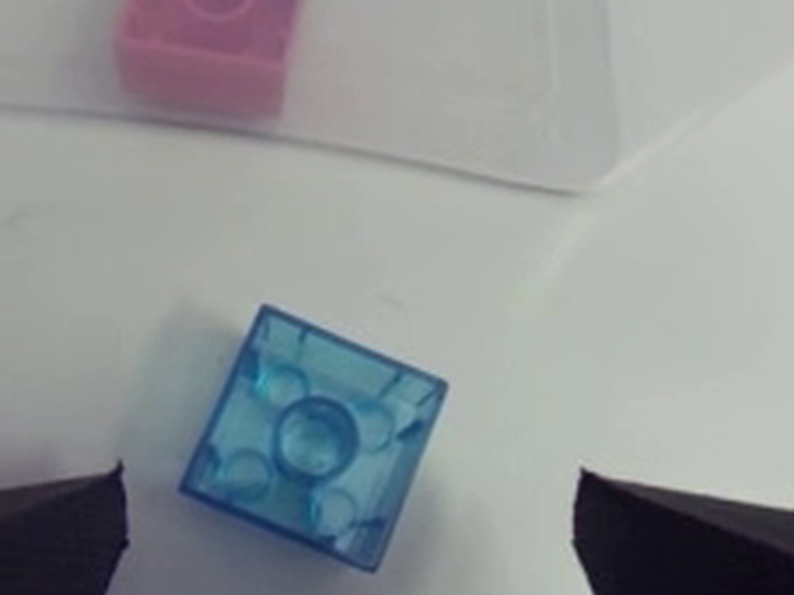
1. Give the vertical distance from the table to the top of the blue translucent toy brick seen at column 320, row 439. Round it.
2 cm.
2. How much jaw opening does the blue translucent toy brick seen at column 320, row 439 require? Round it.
3 cm.
